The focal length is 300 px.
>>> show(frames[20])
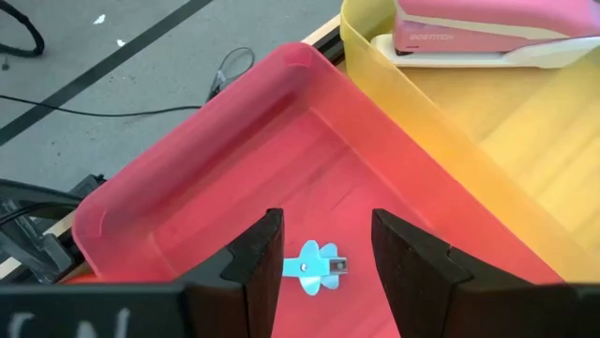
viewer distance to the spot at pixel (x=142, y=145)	116.9 centimetres.
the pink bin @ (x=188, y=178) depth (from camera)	23.3 centimetres.
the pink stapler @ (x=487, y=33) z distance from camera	22.1 centimetres.
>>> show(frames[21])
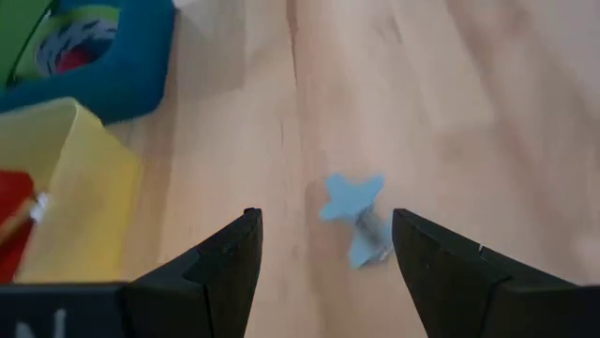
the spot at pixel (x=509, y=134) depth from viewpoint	18.9 centimetres.
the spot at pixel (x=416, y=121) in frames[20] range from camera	21.3 centimetres.
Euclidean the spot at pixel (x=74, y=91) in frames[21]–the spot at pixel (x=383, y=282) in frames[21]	26.8 centimetres.
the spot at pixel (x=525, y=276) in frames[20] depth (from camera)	17.7 centimetres.
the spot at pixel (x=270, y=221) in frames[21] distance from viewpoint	20.4 centimetres.
